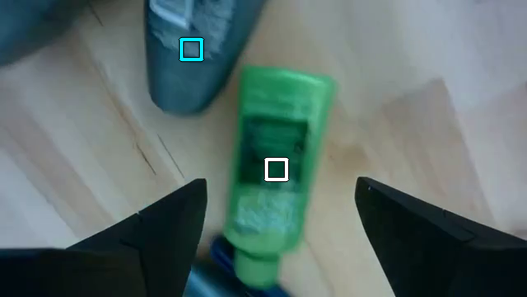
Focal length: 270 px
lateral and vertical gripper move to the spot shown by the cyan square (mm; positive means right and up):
[-35, +55]
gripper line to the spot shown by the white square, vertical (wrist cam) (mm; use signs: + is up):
+11
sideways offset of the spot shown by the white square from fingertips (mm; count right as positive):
-5
